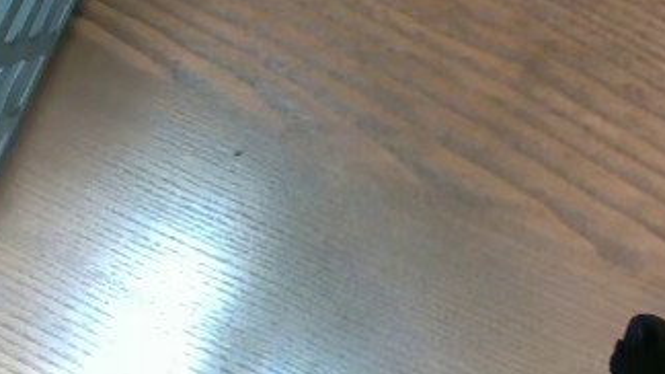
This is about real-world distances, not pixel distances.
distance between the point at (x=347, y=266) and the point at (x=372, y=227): 2.3 centimetres
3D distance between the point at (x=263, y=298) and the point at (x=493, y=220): 11.9 centimetres
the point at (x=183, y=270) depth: 33.5 centimetres
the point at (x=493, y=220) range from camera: 32.9 centimetres
